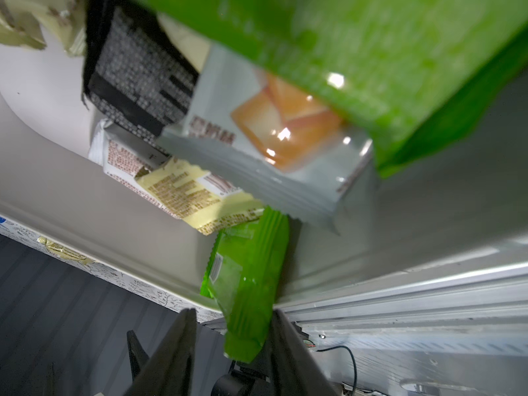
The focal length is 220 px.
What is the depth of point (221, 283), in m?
0.11
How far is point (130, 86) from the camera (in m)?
0.08
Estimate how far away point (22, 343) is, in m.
0.50
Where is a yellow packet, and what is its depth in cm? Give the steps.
Location: (213, 205)
Endpoints: (152, 171), (242, 223)
Apparent size = √((242 − 152)² + (223 − 171)²) = 104 px
Actual size ≈ 4.6 cm
Depth = focal length × actual size / apparent size = 220 × 4.6 / 104 = 9.7 cm
